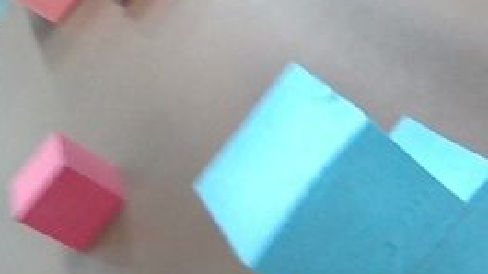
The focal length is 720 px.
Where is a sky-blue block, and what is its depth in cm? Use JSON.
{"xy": [317, 201], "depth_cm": 22.5}
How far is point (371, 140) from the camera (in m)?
0.223
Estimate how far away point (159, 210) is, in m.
0.530
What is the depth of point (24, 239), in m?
0.671
